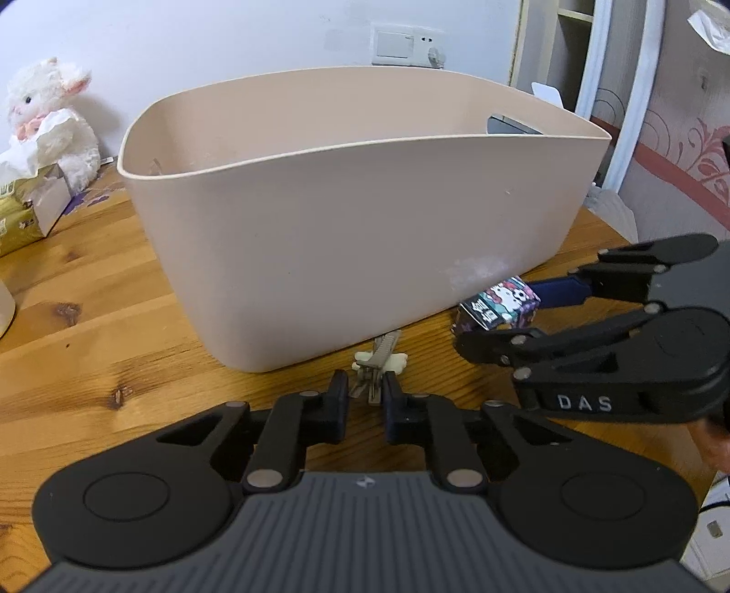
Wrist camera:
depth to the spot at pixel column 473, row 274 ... 18 centimetres.
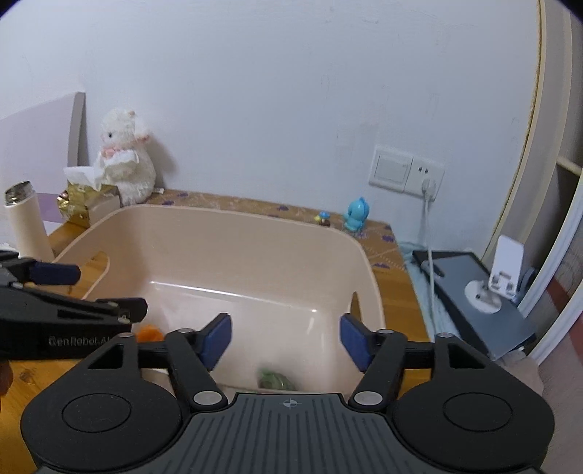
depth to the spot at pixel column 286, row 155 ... 58 centimetres.
